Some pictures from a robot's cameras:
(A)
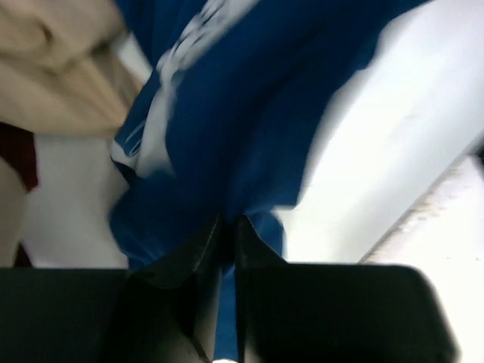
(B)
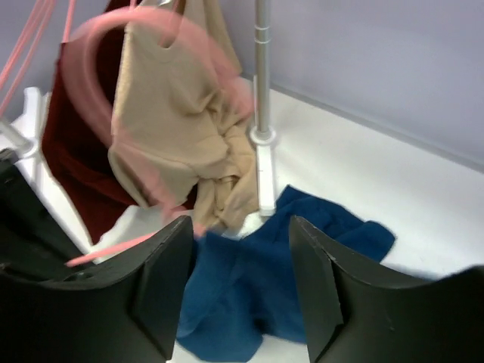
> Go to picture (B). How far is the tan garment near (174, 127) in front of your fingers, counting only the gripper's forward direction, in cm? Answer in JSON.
{"answer_cm": 34}
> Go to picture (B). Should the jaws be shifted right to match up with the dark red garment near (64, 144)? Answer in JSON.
{"answer": false}
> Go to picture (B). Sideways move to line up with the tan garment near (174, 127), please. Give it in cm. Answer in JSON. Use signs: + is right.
{"right_cm": -12}
